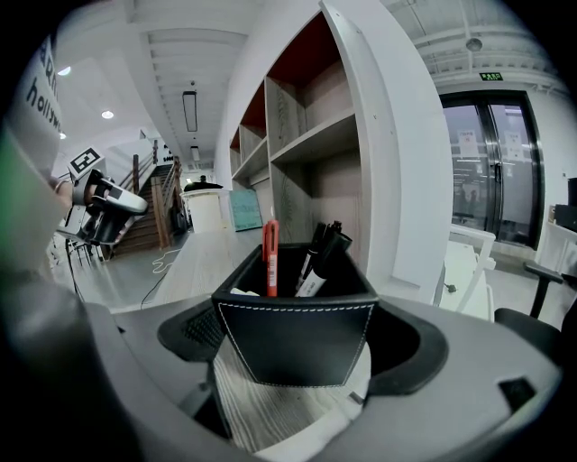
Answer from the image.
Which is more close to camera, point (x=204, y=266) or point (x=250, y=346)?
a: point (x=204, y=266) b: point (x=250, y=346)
b: point (x=250, y=346)

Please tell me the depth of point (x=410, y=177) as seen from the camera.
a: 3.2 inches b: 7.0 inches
b: 7.0 inches

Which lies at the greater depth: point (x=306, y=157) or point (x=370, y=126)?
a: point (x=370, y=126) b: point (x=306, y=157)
b: point (x=306, y=157)

